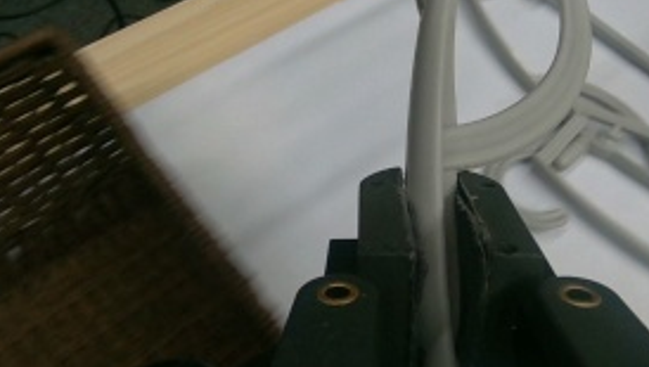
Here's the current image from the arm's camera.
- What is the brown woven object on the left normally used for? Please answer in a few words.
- Holding or storing items.
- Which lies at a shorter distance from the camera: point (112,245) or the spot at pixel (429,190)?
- the spot at pixel (429,190)
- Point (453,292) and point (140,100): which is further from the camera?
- point (140,100)
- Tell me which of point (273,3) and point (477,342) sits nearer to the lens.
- point (477,342)
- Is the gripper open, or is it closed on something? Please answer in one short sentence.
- The gripper is closed around a pale grey object.
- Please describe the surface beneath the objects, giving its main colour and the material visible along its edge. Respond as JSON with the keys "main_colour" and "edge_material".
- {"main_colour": "white", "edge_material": "light wood"}
